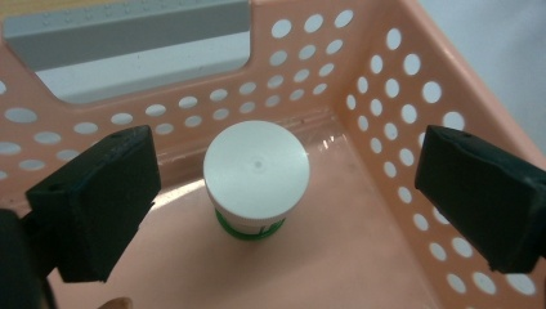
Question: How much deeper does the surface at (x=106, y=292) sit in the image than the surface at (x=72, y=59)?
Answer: about 3.4 centimeters

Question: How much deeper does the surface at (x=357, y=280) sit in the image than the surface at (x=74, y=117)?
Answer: about 3.0 centimeters

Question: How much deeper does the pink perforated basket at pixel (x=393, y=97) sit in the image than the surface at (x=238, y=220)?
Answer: about 2.9 centimeters

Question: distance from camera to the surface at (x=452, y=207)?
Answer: about 7.7 centimeters

